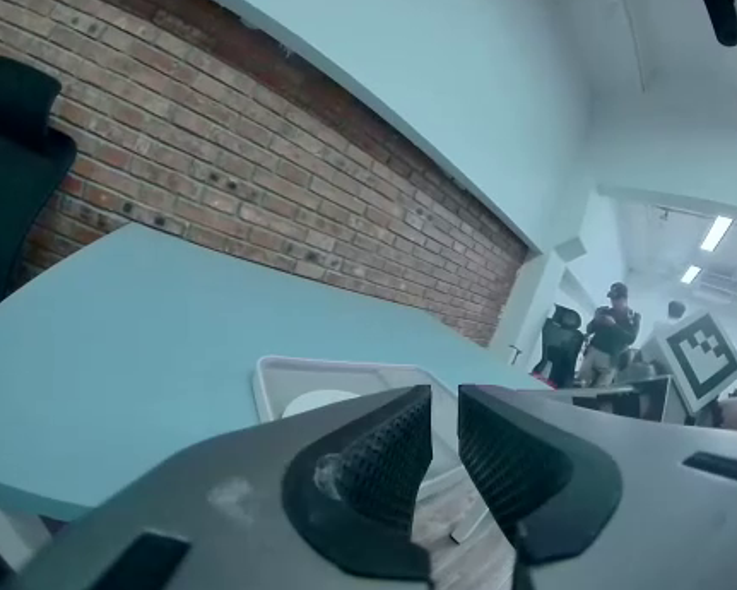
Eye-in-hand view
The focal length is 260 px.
(1) I'd like the distance from the camera to the brick wall at [231, 151]. Use cm. No need to be exact. Format: JSON
Solution: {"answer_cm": 73}
(2) depth from camera for the surface at [457, 359]
Use cm. No need to be exact. Format: JSON
Solution: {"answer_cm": 73}
(3) How long would a straight line from the surface at [293, 77] to the brick wall at [231, 151] be (cm)? No need to be exact. Format: JSON
Solution: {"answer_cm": 32}
(4) Find the depth of the surface at [561, 113]. Use cm. No need to be exact. Format: JSON
Solution: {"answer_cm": 122}
(5) Is the surface at [551, 178] nearer the camera than the surface at [426, 199] is? Format: JSON
Solution: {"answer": false}
(6) Range to the surface at [293, 77] (cm)? No need to be exact. Format: JSON
Solution: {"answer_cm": 71}
(7) Need depth of the surface at [359, 295] from the camera. Use cm. No need to be exact. Format: JSON
Solution: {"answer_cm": 111}
